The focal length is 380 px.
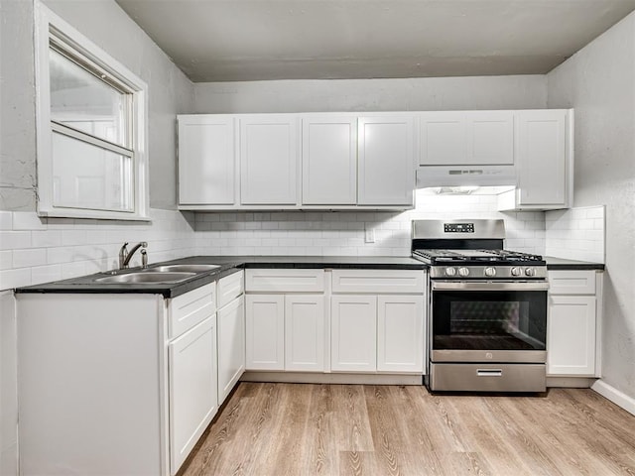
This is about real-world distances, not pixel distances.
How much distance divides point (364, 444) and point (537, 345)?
1481 millimetres

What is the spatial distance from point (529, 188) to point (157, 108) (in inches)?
116

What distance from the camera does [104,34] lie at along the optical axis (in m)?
2.22

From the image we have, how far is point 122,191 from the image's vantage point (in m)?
2.50

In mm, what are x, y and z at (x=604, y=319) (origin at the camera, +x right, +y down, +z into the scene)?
(2058, 586, 2748)

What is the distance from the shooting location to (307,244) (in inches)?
138

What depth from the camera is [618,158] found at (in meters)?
2.60

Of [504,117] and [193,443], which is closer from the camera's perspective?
[193,443]

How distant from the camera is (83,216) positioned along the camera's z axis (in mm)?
1970

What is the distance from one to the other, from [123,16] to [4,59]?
3.54 feet

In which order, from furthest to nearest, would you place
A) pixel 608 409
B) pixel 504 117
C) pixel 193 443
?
pixel 504 117 → pixel 608 409 → pixel 193 443

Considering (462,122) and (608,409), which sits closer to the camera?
(608,409)

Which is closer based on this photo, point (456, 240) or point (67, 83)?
point (67, 83)

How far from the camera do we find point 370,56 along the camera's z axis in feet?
9.87

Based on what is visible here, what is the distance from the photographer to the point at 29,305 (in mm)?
1631

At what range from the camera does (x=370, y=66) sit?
3.21 m

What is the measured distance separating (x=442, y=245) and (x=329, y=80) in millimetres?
1797

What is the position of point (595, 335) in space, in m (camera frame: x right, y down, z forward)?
(2.00, 0.70, 2.75)

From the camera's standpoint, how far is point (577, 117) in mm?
3033

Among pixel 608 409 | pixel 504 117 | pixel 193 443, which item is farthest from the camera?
pixel 504 117

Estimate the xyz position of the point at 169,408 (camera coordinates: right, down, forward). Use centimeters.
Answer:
(-64, 74, 166)

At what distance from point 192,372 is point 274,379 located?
115cm

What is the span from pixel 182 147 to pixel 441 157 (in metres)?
2.11
